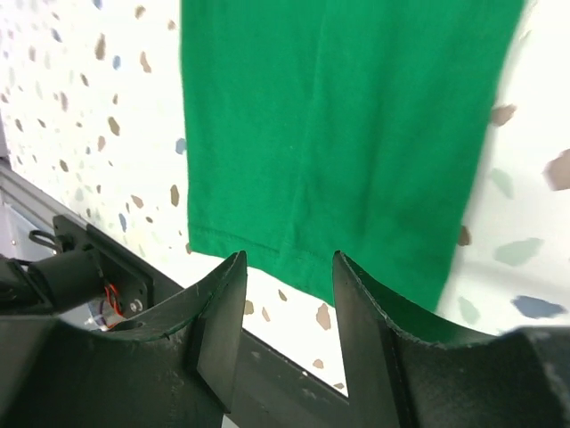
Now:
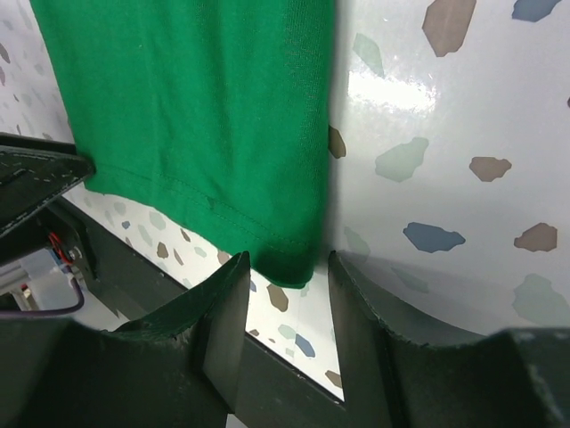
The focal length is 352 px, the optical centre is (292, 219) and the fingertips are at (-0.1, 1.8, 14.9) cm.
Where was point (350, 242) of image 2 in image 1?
[462, 308]
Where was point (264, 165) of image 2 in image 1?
[397, 246]
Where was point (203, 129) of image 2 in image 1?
[343, 215]
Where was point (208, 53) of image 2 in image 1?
[366, 164]
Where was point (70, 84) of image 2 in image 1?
[200, 164]
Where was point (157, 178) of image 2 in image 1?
[287, 248]
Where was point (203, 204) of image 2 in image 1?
[328, 271]
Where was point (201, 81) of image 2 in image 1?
[351, 180]
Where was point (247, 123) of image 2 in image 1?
[386, 215]
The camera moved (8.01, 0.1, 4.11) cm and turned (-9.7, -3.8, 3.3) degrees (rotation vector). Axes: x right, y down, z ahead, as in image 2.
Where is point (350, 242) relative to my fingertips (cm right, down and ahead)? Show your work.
In image 1: (462, 308)
Lens distortion: small
Corrected for the turn = (462, 308) rotated by (9.7, 3.8, -3.3) degrees = (490, 238)
Disparity in x = 490 − 350 = 140 px
Pixels from centre = 490 − 292 = 198 px
Depth = (focal length × move right − pixels from centre × move ahead) ÷ disparity = (352 × 8.01 − 198 × 4.11) ÷ 140 = (2819.52 − 813.78) ÷ 140 = 2005.74 ÷ 140 = 14.3 cm
Right of the camera = (x − centre x) × depth ÷ focal length = (350 − 292) × 14.3 ÷ 352 = 2.4 cm
Down from the camera = (y − centre y) × depth ÷ focal length = (242 − 219) × 14.3 ÷ 352 = 0.9 cm
Offset = (right, down, depth) − fingertips = (2.4, 0.9, 14.3) − (-0.1, 1.8, 14.9) = (2.5, -0.9, -0.6) cm
Between the fingers? maybe
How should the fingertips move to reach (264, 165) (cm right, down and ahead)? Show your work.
In image 1: (397, 246)
Lens distortion: small
Corrected for the turn = (397, 246) rotated by (9.7, 3.8, -3.3) degrees = (423, 179)
Disparity in x = 423 − 264 = 159 px
Pixels from centre = 423 − 292 = 131 px
Depth = (focal length × move right − pixels from centre × move ahead) ÷ disparity = (352 × 8.01 − 131 × 4.11) ÷ 159 = (2819.52 − 538.41) ÷ 159 = 2281.11 ÷ 159 = 14.3 cm
Right of the camera = (x − centre x) × depth ÷ focal length = (264 − 292) × 14.3 ÷ 352 = -1.1 cm
Down from the camera = (y − centre y) × depth ÷ focal length = (165 − 219) × 14.3 ÷ 352 = -2.2 cm
Offset = (right, down, depth) − fingertips = (-1.1, -2.2, 14.3) − (-0.1, 1.8, 14.9) = (-1.0, -4.0, -0.6) cm
Between the fingers? no
